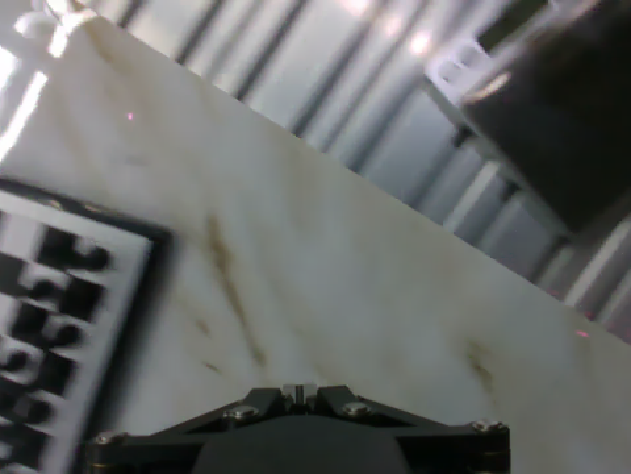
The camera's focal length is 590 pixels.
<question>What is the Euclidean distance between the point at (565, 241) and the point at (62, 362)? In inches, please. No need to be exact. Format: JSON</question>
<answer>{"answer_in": 11}</answer>
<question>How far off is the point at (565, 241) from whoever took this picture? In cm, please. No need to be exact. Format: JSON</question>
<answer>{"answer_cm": 33}</answer>
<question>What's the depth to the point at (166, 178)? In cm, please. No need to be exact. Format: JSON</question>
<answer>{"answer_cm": 34}</answer>
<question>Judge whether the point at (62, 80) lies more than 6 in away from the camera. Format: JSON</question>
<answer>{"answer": true}</answer>
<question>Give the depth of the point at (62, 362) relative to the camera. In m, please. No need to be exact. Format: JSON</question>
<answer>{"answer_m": 0.33}</answer>
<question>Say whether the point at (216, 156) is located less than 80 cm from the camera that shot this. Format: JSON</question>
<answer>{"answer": true}</answer>
